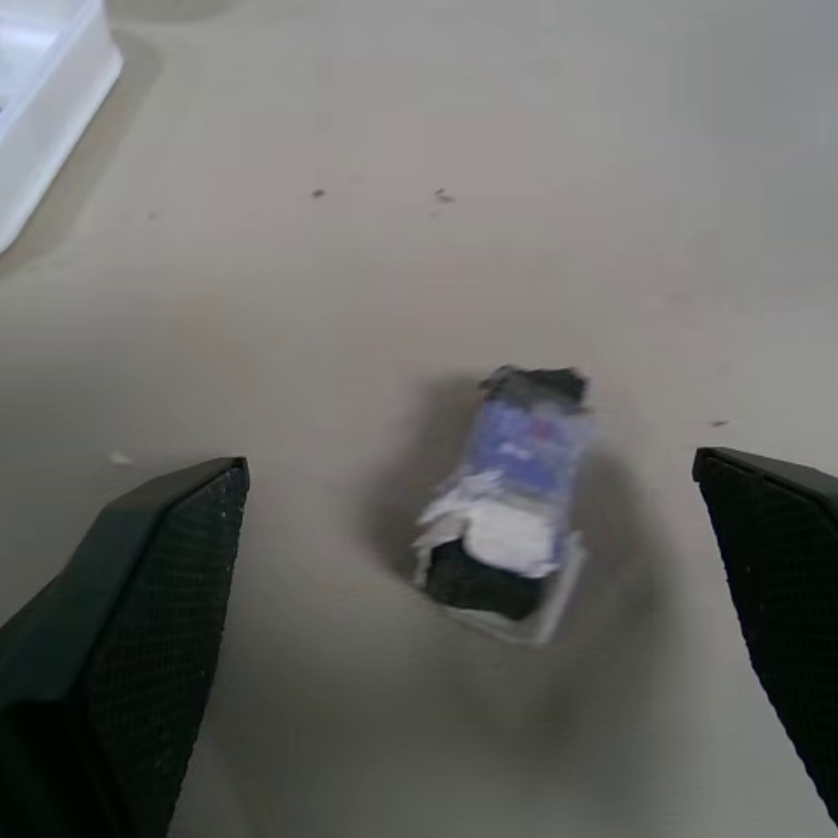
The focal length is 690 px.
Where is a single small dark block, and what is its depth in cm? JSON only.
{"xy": [505, 498], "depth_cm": 9.1}
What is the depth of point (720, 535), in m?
0.095
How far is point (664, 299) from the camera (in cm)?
14.5
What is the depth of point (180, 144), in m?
0.149
